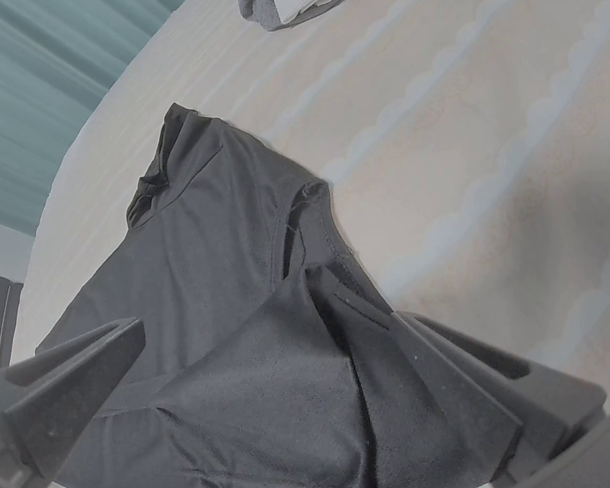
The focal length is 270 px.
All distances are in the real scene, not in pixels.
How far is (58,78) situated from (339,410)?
5.891 ft

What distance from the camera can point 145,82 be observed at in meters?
0.517

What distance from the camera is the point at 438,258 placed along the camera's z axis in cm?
13.4

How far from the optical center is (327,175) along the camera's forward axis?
17.8 cm

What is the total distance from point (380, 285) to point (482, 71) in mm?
146

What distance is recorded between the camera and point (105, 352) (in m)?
0.066

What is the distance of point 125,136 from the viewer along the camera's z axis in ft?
1.479

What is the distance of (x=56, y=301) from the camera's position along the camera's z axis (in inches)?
16.55

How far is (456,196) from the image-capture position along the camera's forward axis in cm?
13.5

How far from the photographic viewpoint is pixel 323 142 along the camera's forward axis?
186 mm

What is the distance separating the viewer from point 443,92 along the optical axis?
0.147 m

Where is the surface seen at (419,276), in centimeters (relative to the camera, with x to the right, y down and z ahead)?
(5.8, 1.8, 13.7)

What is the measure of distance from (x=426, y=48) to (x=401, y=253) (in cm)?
14.8

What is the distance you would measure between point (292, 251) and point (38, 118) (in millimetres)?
1898

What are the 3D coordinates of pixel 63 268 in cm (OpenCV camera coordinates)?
(-50.0, 7.9, 44.1)

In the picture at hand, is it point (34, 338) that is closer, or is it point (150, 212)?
point (150, 212)

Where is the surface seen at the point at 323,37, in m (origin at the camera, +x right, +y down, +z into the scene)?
(0.025, -0.197, 0.216)

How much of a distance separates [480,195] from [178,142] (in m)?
0.284

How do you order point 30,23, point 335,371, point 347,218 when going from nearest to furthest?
point 335,371, point 347,218, point 30,23

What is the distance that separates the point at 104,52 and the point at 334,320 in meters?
1.633

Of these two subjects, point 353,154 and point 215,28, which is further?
point 215,28

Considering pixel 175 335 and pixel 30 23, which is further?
pixel 30 23

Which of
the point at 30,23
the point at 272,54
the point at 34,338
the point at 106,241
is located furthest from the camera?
the point at 30,23
